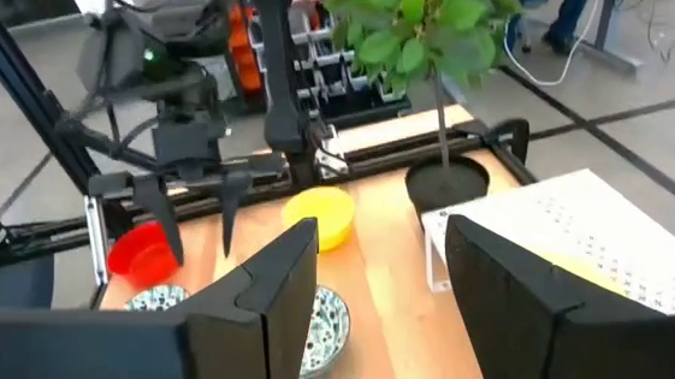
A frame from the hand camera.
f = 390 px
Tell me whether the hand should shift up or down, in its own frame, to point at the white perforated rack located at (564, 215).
down

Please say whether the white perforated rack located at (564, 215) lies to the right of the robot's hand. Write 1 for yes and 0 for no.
1

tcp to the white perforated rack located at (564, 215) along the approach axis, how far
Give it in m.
0.287 m

